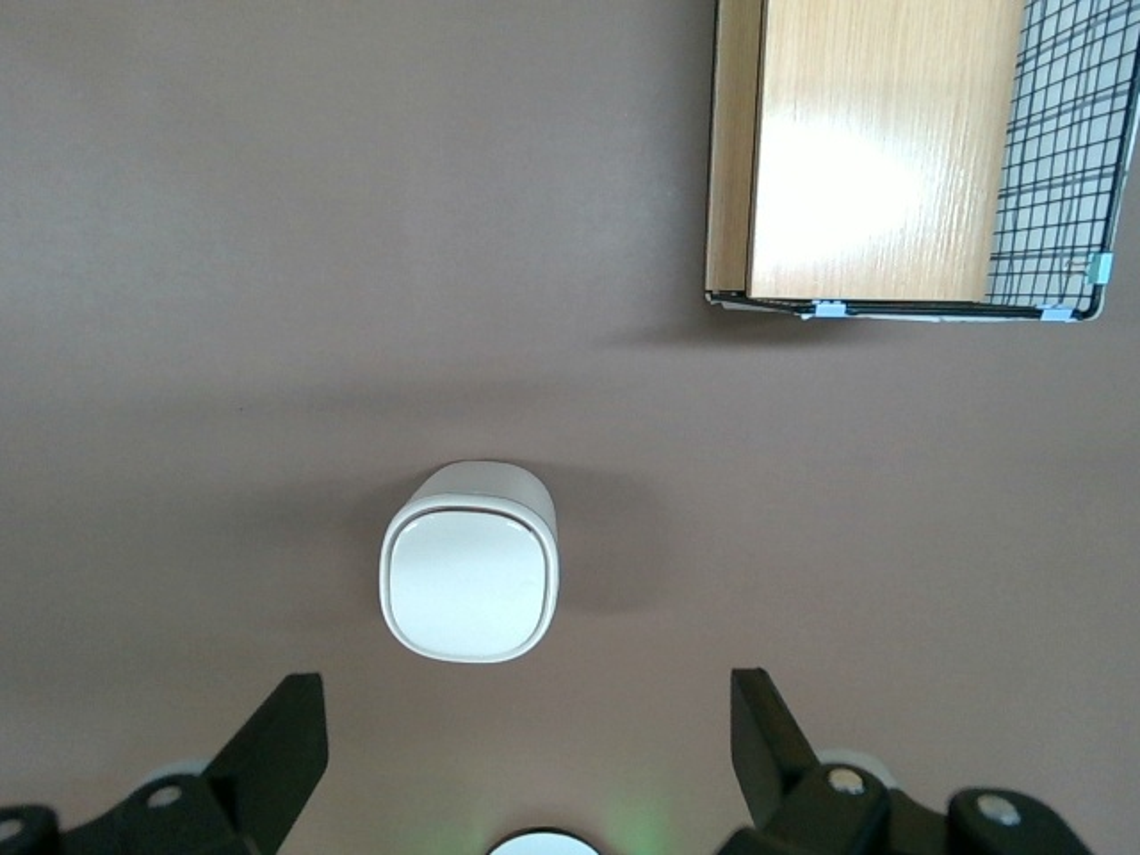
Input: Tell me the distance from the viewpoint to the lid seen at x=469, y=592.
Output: 51 centimetres
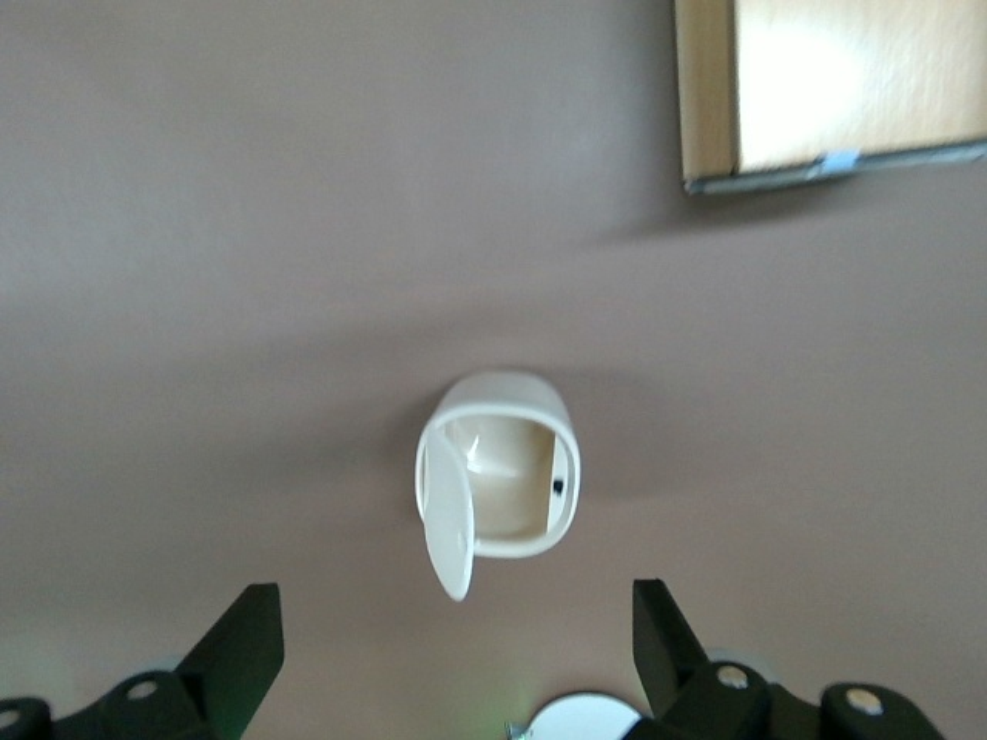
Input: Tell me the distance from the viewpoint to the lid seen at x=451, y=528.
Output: 46 centimetres
